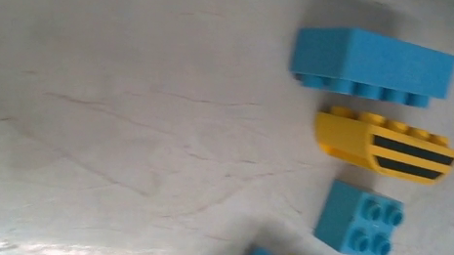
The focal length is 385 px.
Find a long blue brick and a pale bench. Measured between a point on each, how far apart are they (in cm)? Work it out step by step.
Long blue brick: at (372, 66), depth ≈ 14.6 cm
Pale bench: at (61, 42), depth ≈ 13.1 cm
Gap in the image plane ≈ 11.5 cm
Depth gap = 14.6 − 13.1 = 1.5 cm
Total distance = √(gap in the image plane² + depth gap²) = √(11.5² + 1.5²) = 11.6 cm
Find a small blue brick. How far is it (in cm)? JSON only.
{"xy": [359, 220], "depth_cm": 18.0}
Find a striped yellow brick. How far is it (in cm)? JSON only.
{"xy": [387, 146], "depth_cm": 15.8}
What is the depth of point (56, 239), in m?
0.145
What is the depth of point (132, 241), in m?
0.158
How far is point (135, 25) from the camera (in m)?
0.140
